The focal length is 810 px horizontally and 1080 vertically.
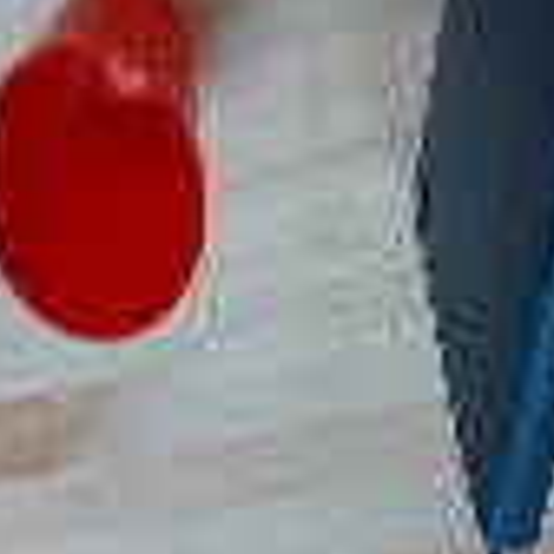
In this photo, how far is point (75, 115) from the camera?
318 millimetres

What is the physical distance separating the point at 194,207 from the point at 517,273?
10.5 centimetres

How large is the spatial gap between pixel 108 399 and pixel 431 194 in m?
0.169

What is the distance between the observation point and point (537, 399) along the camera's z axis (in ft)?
0.694

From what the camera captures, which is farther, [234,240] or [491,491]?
[234,240]

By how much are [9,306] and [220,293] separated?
93mm

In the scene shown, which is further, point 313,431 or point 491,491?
point 313,431

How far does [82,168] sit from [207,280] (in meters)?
0.081

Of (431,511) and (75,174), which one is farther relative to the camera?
(431,511)

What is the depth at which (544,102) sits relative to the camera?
20.5cm

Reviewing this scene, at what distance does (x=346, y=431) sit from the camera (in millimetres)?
400

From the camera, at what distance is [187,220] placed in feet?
0.894

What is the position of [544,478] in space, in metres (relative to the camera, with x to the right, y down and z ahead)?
(0.071, 0.040, 0.220)

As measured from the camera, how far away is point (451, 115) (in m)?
0.293

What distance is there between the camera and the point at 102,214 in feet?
0.966

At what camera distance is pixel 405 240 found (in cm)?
36.1

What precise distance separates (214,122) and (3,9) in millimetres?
88

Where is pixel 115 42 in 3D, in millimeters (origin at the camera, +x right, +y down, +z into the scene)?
(-47, -51, 234)

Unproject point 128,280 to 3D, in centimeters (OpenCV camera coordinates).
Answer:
(-5.0, 0.1, 27.7)

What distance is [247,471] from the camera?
40.9 centimetres

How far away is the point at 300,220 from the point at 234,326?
0.051 metres
